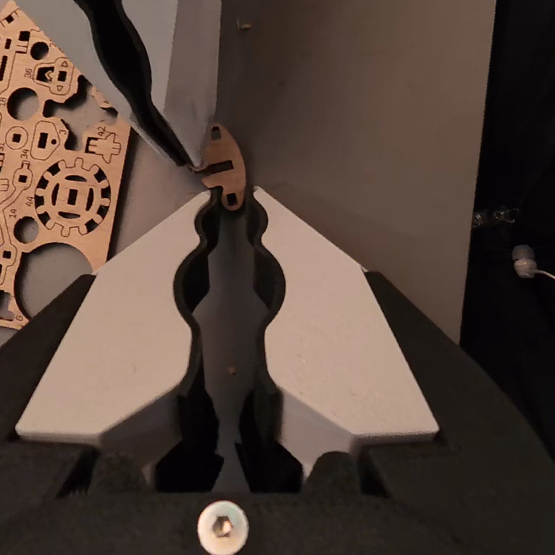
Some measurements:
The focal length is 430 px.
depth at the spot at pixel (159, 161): 6.1 inches
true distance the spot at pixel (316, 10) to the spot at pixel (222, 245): 3.8 inches
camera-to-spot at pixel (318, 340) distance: 3.2 inches
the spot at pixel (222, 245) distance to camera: 6.1 inches
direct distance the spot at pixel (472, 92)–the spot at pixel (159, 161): 4.6 inches
